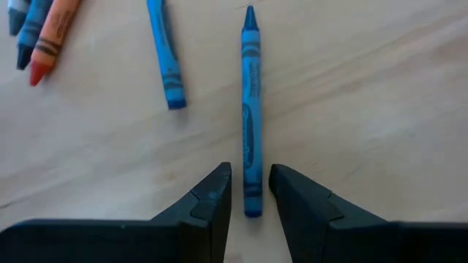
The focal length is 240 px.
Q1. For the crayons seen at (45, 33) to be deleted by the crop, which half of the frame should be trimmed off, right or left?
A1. Left

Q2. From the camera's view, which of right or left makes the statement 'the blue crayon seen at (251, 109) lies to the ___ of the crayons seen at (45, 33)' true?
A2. Right

